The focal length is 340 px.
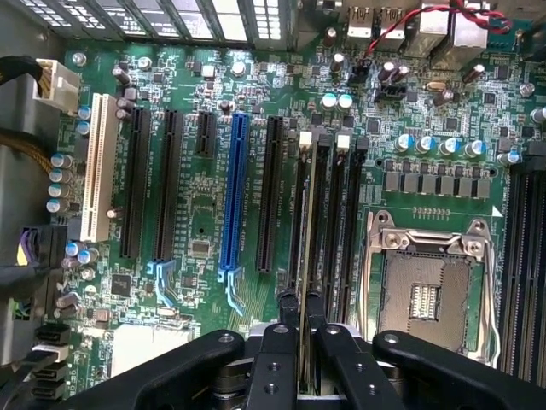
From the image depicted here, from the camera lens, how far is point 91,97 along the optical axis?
8.11 inches

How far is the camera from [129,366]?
0.194 meters

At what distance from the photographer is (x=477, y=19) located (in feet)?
0.541

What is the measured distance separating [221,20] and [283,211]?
0.110m

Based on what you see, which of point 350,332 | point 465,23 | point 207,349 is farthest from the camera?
point 465,23

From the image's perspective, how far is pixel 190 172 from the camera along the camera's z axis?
8.01 inches

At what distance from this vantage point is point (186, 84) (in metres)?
0.204

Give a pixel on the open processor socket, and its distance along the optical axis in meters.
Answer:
(426,290), 0.194 meters

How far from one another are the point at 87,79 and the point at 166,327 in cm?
16.0

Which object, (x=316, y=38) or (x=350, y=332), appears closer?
(x=350, y=332)

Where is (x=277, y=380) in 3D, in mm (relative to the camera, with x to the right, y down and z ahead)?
(1, 41, 80)

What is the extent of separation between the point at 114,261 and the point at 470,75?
0.777 ft

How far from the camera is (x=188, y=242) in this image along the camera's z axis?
0.666ft

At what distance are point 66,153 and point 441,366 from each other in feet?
0.730

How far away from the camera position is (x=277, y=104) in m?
0.202

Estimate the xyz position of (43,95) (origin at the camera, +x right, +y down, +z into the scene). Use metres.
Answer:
(-0.125, -0.062, 0.182)

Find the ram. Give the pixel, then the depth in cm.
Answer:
[305, 223], 19.4 cm

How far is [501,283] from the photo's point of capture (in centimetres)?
19.4

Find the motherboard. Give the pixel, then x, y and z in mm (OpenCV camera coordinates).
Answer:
(196, 256), at (-46, 29, 203)

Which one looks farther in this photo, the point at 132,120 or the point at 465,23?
the point at 132,120
